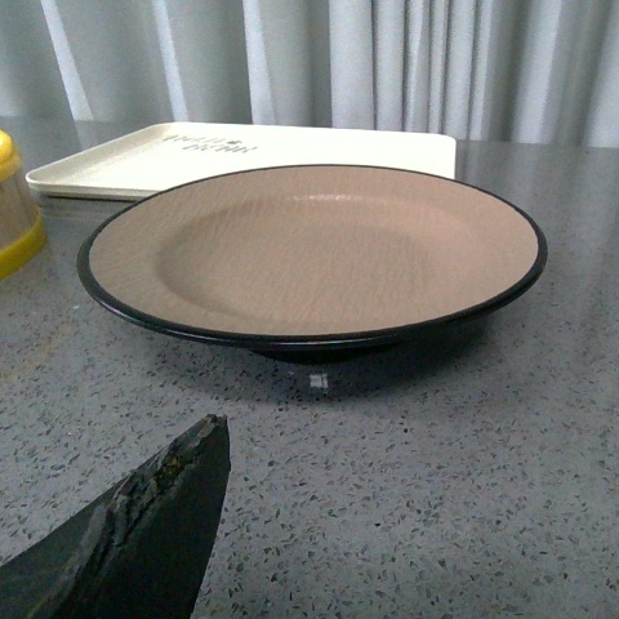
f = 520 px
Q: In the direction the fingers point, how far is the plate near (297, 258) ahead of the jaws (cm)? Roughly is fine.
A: About 20 cm.
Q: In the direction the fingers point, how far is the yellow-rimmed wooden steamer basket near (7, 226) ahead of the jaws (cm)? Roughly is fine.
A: About 23 cm.
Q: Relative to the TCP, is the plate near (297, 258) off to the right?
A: Nope.
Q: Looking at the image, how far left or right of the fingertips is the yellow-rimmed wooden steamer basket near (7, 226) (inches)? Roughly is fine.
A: 10 in to the left.
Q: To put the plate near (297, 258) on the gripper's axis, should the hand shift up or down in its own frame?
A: Down.
